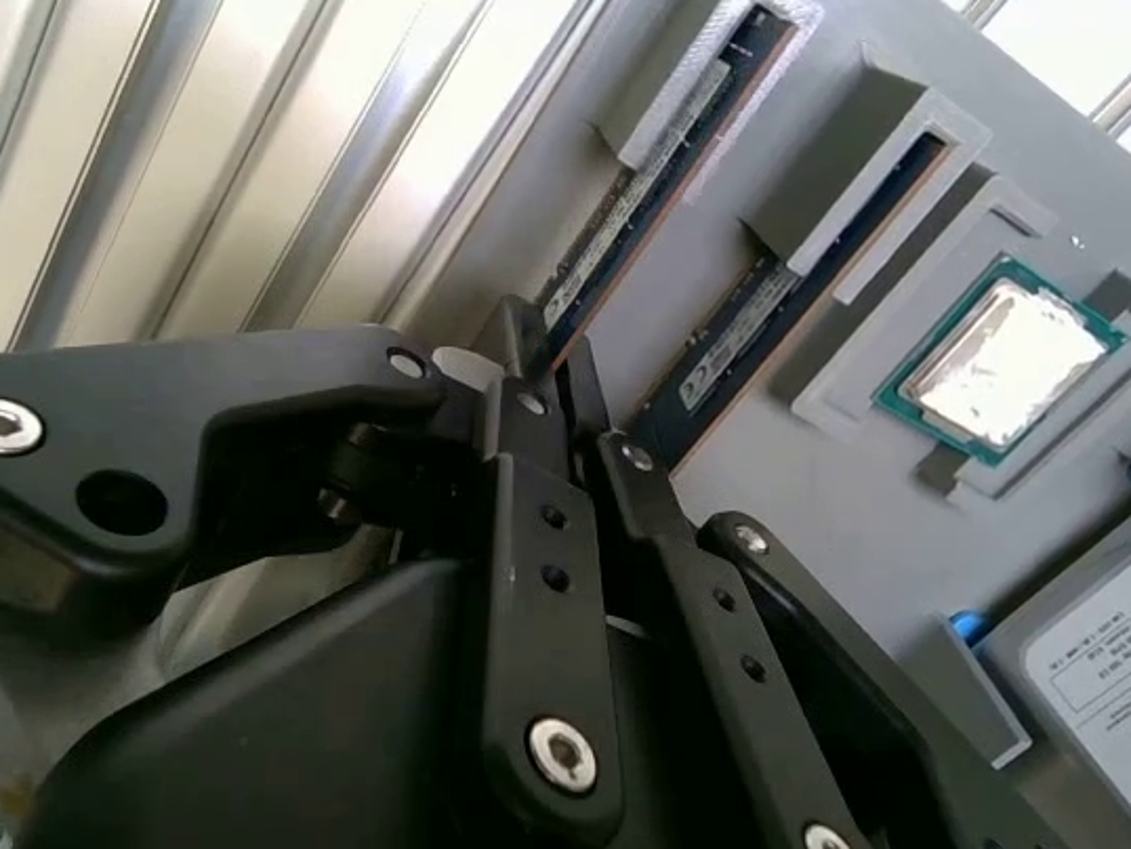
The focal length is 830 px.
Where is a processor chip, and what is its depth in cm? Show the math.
Location: (1008, 354)
Edges: (931, 430), (1065, 296)
Size in the image = √((1065 - 931)² + (430 - 296)²) = 190 px
Real size ≈ 3.6 cm
Depth = focal length × real size / size in the image = 830 × 3.6 / 190 = 15.7 cm
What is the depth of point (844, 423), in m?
0.173
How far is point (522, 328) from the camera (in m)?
0.148
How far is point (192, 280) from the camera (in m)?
0.170
